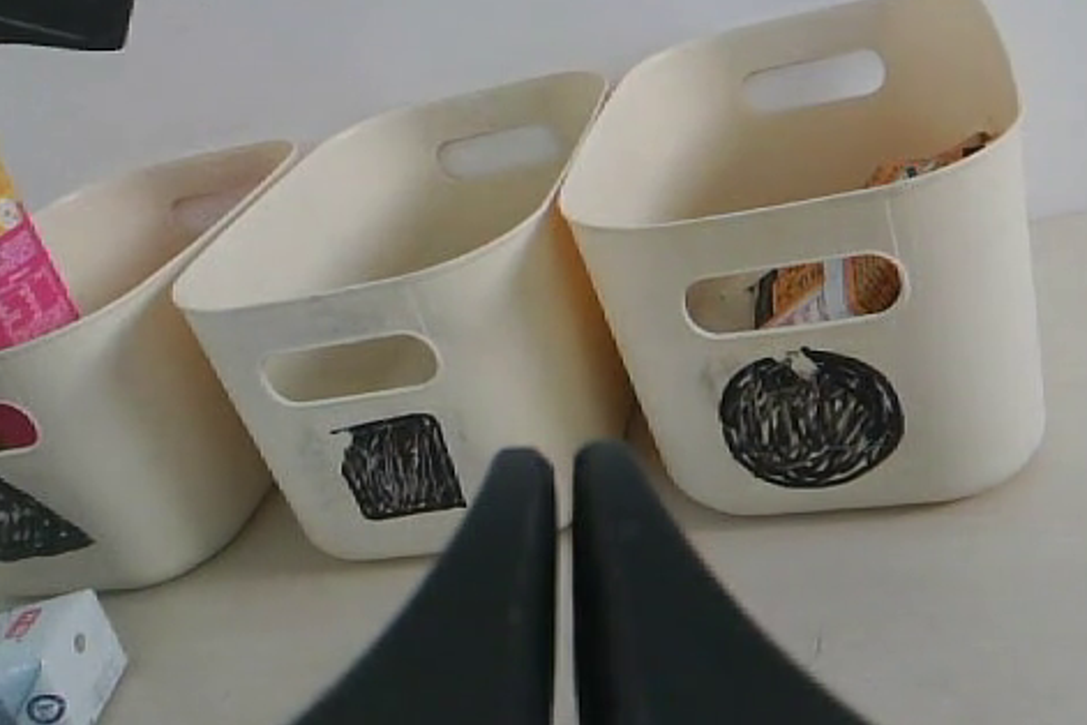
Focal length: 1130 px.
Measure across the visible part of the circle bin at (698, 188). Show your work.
Physical size ≈ 15.6 cm
Edge pixels: (607, 317), (1025, 222)
Size in the image = √((1025 - 607)² + (317 - 222)²) = 429 px
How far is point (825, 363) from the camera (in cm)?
42.1
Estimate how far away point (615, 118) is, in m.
0.556
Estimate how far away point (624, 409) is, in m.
0.537
